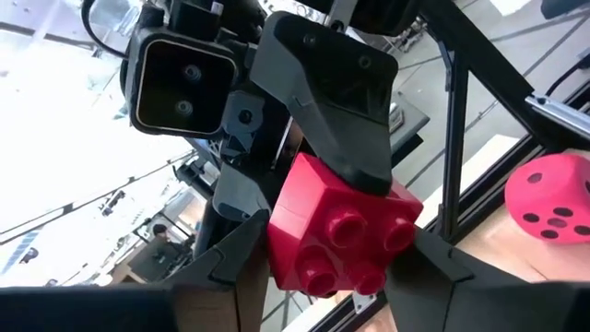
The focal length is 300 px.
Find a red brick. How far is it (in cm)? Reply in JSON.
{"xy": [276, 249], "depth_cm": 8.5}
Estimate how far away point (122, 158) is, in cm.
438.6
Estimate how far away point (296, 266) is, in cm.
7.8
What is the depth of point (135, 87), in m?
0.134
